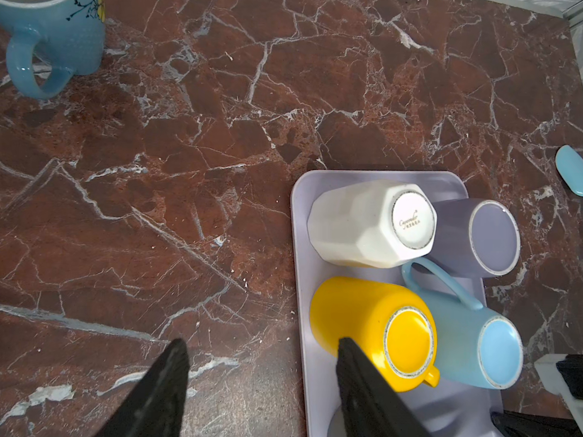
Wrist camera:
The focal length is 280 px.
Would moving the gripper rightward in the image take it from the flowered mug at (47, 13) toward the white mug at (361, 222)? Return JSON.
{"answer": "yes"}
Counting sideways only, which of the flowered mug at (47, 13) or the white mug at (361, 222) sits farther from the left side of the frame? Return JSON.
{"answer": "the white mug"}
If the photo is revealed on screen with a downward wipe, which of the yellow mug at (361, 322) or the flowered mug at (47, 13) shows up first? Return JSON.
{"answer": "the flowered mug"}
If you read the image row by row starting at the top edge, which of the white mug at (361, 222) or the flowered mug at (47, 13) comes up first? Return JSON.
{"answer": "the flowered mug"}
